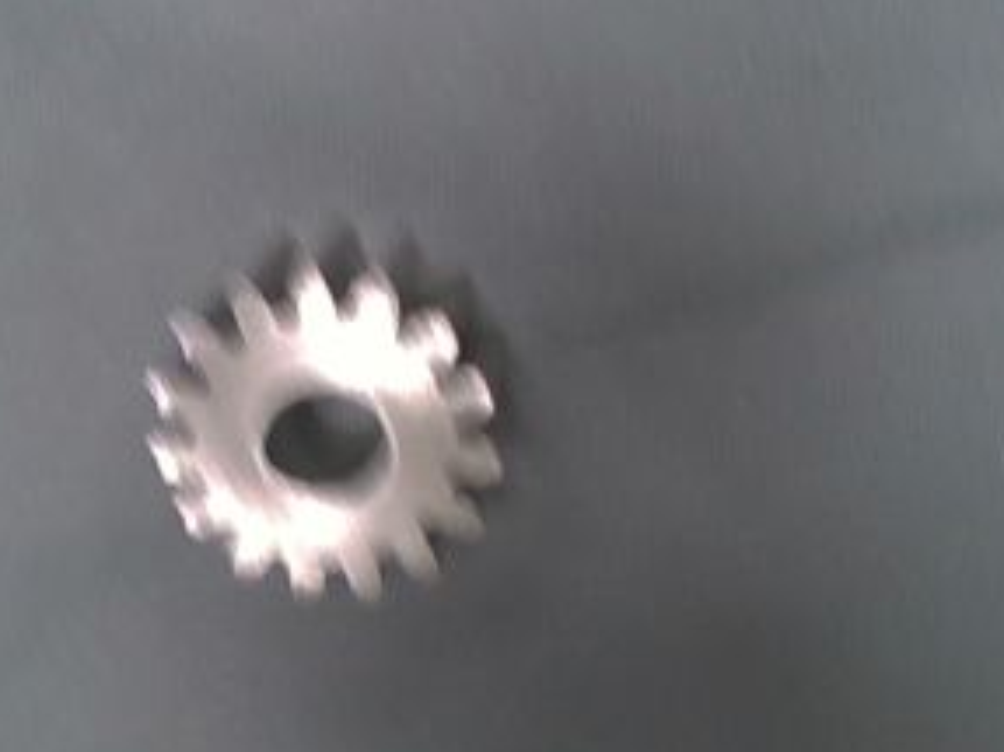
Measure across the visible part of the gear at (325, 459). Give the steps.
True span ≈ 3.7 cm
Edges: (325, 281), (325, 575)
Span in pixels = 575 - 281 = 294 px
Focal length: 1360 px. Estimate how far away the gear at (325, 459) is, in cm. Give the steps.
Distance = focal length · true span / span in pixels = 1360 · 3.7 / 294 = 17.1 cm
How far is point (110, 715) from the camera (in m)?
0.209
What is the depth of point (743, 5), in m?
0.159
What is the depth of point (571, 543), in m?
0.191
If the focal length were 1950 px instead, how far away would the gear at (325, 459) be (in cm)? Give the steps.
Distance = focal length · true span / span in pixels = 1950 · 3.7 / 294 = 24.5 cm
